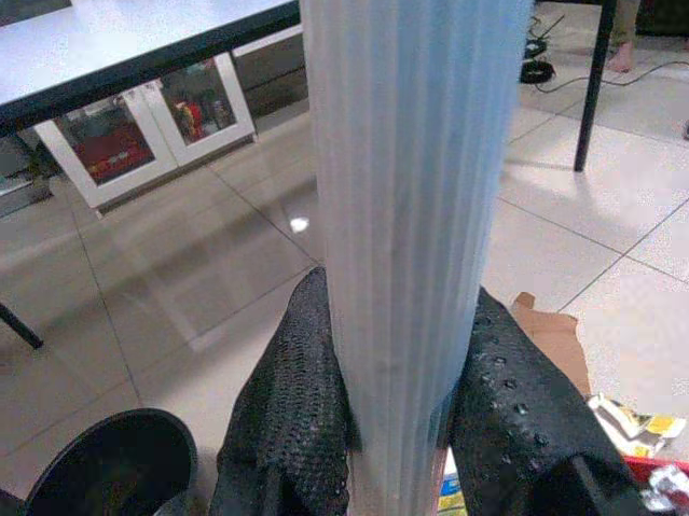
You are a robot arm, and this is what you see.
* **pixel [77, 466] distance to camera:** 68.3 centimeters
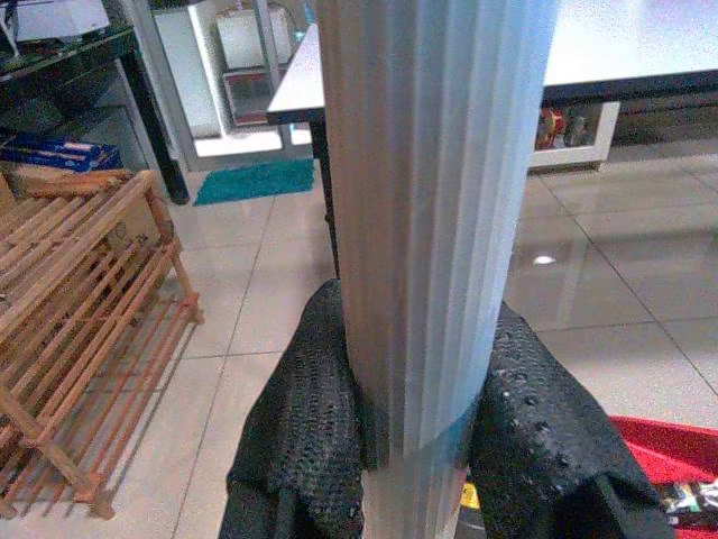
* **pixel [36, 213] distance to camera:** 96.1 centimeters
